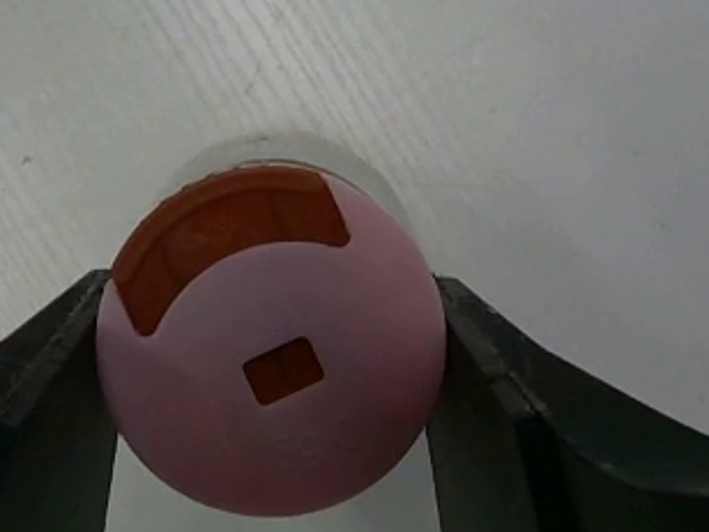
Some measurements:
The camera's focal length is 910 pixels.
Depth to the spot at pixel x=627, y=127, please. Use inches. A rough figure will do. Roughly 9 inches.
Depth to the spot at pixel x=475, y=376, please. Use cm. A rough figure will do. Maybe 11 centimeters.
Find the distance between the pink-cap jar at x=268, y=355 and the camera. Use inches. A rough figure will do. Close to 5 inches.
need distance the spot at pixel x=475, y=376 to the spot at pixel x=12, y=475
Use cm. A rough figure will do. I'd say 5 centimeters.
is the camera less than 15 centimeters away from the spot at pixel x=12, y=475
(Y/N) Y.
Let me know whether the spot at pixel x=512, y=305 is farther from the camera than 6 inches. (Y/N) Y.
